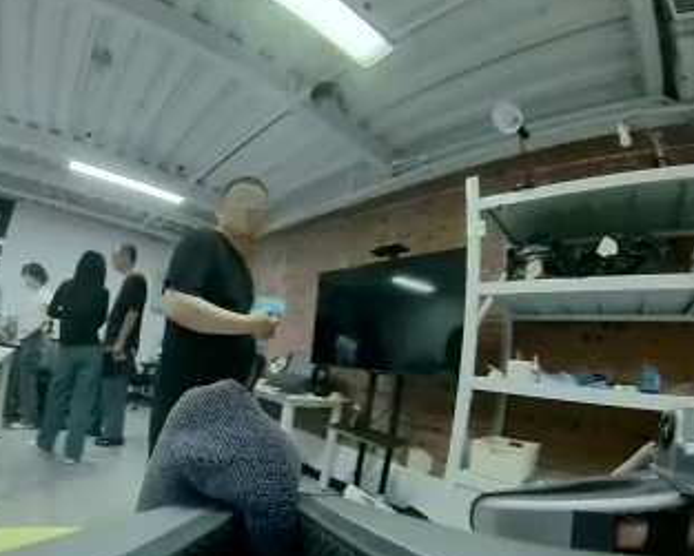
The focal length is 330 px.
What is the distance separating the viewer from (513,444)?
5.238 ft

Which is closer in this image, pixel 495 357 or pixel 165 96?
pixel 495 357

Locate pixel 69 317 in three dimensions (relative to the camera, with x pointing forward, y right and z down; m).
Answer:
(1.812, -1.890, 0.221)

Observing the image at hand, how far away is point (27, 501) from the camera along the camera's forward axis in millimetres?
1000

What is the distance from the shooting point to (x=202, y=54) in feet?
6.001

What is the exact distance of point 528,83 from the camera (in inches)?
86.87

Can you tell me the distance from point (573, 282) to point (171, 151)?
11.837 ft

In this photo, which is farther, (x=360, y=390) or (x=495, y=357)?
(x=360, y=390)

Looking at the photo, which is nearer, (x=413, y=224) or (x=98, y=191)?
(x=413, y=224)

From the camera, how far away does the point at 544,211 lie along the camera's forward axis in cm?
169.7

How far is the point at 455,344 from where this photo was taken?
1.892 m

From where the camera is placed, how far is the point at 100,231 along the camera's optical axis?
420.5 centimetres

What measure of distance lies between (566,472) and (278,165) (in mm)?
3527

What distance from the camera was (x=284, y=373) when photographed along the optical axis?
9.111 ft

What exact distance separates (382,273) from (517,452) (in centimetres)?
137.9

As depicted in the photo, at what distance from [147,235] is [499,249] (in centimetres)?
487.9

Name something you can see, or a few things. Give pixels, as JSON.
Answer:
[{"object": "cloth", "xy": [229, 455]}]

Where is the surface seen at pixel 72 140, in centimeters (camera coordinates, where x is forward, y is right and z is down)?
(273.6, -275.6, -159.0)
